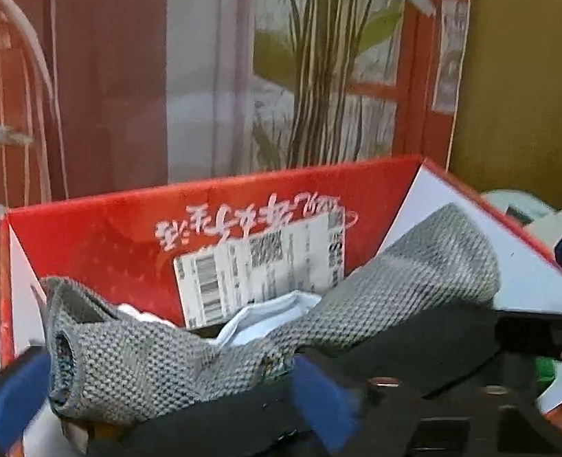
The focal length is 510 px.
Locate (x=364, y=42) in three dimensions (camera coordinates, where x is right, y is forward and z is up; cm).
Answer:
(10.5, 57.0, 21.4)

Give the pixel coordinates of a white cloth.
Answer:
(268,321)

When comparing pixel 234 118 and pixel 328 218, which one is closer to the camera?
pixel 328 218

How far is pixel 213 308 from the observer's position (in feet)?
1.155

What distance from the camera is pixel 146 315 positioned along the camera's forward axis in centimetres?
33.0

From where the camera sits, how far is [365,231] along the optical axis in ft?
1.283

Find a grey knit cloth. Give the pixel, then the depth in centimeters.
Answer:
(150,370), 23.6 centimeters

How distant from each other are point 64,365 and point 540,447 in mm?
197

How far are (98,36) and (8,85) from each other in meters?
0.100

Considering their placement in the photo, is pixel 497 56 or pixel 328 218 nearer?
pixel 328 218

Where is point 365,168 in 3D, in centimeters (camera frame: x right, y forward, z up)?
(6.2, 36.6, 4.2)

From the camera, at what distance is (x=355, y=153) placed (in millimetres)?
642

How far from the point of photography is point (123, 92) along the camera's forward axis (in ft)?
1.588

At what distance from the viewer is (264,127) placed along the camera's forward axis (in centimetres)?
57.6

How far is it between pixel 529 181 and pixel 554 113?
0.377 feet

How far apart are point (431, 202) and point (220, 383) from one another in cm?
21.4

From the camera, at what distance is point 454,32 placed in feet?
2.024

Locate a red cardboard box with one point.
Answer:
[109,239]

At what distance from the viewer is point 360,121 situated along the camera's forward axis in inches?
24.47

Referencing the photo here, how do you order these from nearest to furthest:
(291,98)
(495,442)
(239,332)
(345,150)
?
(495,442) < (239,332) < (291,98) < (345,150)
